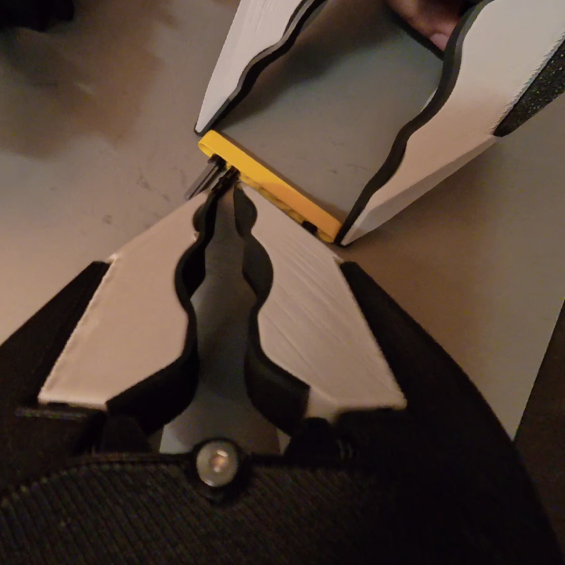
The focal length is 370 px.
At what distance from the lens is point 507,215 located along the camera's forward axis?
0.20 meters

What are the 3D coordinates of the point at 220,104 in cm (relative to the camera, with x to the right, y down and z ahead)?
(-2.5, -7.1, 13.7)

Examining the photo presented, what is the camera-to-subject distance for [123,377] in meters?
0.07

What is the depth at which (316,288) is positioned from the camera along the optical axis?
0.300 ft

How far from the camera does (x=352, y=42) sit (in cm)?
18.2

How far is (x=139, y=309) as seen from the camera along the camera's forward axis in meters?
0.08

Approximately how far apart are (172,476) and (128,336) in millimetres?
30

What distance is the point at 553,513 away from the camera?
0.16 meters

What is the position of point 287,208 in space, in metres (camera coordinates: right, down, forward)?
(0.001, -0.033, 0.158)

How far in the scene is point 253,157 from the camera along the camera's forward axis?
0.16 m

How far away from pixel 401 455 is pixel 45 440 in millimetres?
56

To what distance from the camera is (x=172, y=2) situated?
15.5 cm

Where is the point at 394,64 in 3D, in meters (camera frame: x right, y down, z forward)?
(0.057, -0.114, 0.188)

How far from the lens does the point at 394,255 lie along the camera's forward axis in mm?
175

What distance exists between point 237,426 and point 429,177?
0.12 meters
